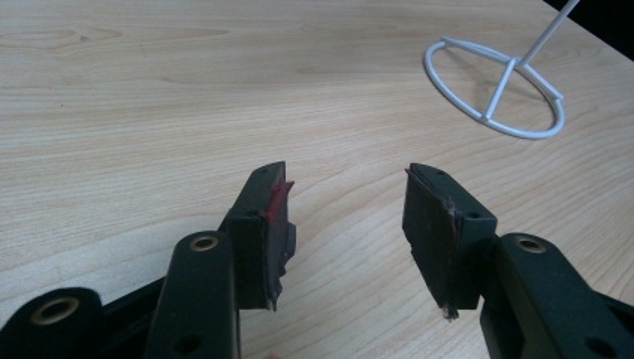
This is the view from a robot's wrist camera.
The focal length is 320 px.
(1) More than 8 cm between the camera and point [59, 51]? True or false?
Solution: true
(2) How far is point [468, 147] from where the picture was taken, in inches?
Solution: Around 9.2 in.
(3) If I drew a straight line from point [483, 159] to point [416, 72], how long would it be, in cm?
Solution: Estimated: 9.8 cm.
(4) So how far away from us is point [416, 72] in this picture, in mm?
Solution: Approximately 279 mm.
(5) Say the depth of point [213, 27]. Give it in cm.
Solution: I'd estimate 24.1 cm.
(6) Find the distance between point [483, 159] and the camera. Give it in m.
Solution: 0.230 m from the camera.
